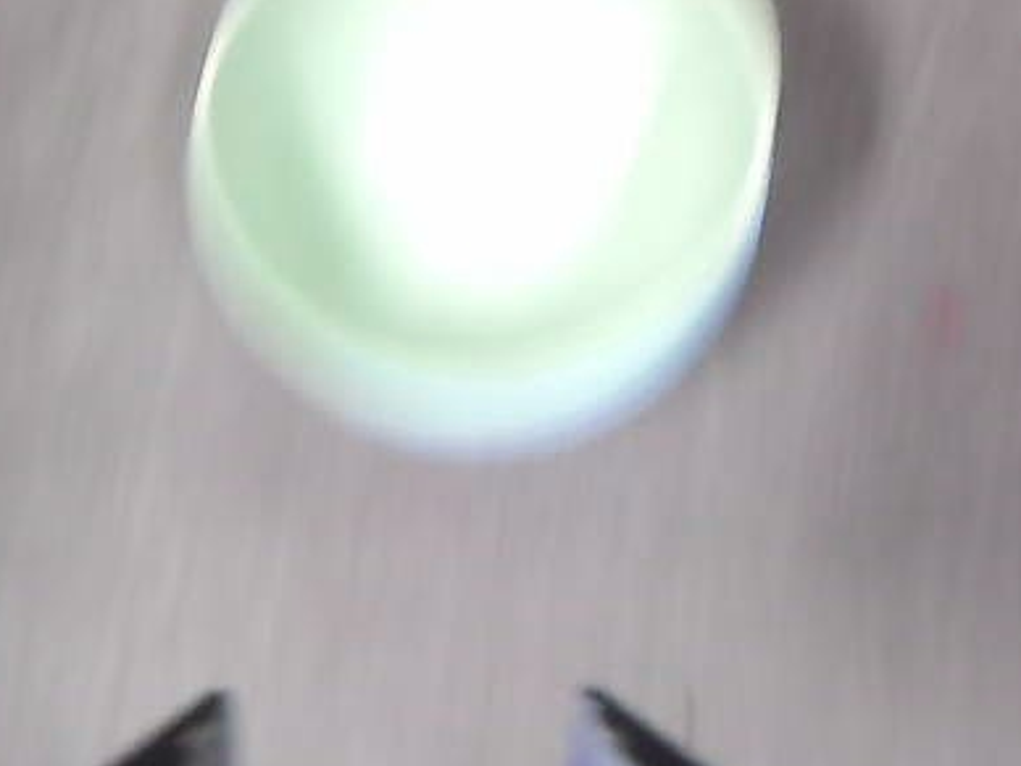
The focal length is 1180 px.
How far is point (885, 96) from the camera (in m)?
0.339
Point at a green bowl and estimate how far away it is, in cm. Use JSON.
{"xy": [482, 138], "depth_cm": 33.8}
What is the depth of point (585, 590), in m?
0.335
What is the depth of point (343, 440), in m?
0.363
